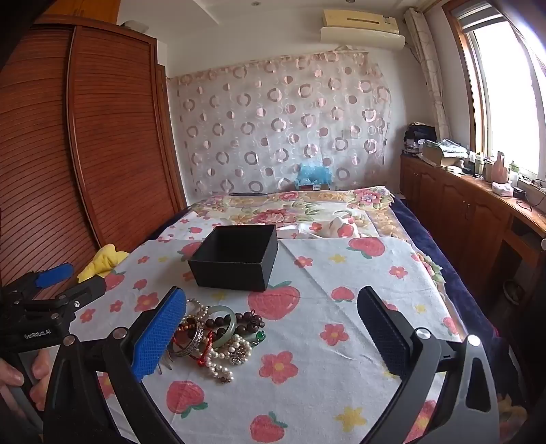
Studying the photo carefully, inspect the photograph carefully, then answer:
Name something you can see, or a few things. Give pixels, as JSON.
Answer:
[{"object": "silver bangle", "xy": [191, 342]}, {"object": "green jade bangle", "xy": [225, 323]}]

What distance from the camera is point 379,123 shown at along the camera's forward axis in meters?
1.720

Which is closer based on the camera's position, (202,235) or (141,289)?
(141,289)

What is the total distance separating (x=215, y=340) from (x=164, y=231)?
0.954m

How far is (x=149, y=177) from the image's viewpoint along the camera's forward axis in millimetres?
1124

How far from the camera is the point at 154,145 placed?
1.139 m

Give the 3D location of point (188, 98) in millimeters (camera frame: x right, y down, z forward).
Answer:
(-923, -1459, 1859)

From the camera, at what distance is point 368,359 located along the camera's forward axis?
192mm

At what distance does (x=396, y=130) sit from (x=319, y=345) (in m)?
2.281

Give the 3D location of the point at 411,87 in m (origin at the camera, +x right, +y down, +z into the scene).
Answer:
(1.471, -1.504, 1.459)

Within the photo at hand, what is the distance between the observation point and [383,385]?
0.511 feet

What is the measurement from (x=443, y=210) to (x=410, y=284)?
144.0cm

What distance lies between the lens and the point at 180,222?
117.0 centimetres

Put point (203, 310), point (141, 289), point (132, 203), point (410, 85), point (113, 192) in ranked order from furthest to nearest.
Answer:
point (410, 85) > point (132, 203) > point (113, 192) > point (141, 289) > point (203, 310)

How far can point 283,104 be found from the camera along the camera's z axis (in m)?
1.821

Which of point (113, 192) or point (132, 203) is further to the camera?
point (132, 203)

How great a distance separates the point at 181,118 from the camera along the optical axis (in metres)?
1.974

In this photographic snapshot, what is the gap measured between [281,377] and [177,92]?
8.562 feet
